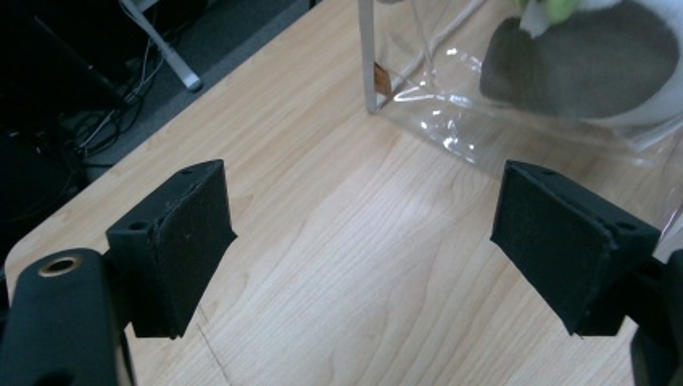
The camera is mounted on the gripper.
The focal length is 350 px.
What's the distance to pixel x=401, y=250 from the camera position? Round it.
Answer:
10 in.
Which object lies further away from the lens, pixel x=326, y=187 or pixel x=132, y=110?
Answer:
Pixel x=132, y=110.
Tell me the distance from the viewpoint to pixel x=247, y=61. Round it.
Answer:
17 in.
Who's closer to the camera, pixel x=65, y=61 or pixel x=427, y=127?
Answer:
Pixel x=427, y=127.
distance from camera to pixel x=435, y=200? Round it.
Answer:
11 in.
